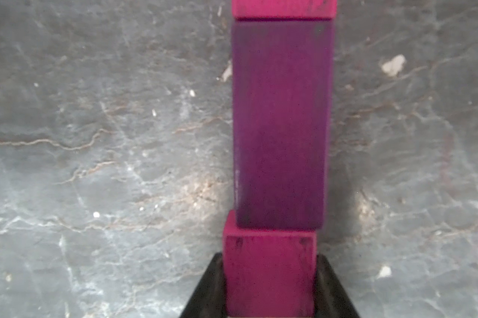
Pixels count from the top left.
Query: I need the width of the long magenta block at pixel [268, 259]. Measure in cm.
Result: 3.0
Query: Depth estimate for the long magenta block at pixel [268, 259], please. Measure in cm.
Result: 8.0
